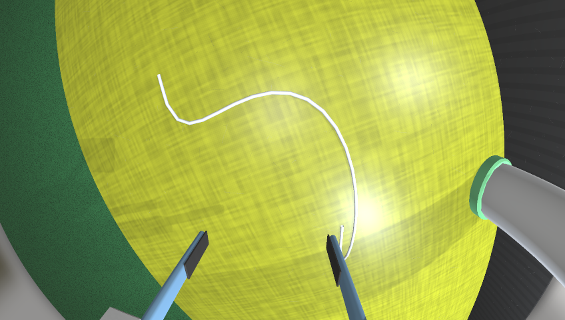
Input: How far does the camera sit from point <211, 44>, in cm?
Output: 17.4 cm
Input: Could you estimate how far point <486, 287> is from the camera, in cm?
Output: 43.5 cm
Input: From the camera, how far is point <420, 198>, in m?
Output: 0.214 m
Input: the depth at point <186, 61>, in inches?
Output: 7.0 in
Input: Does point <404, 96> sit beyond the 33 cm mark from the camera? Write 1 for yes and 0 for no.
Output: 0
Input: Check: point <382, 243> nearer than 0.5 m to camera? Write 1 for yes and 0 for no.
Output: 1
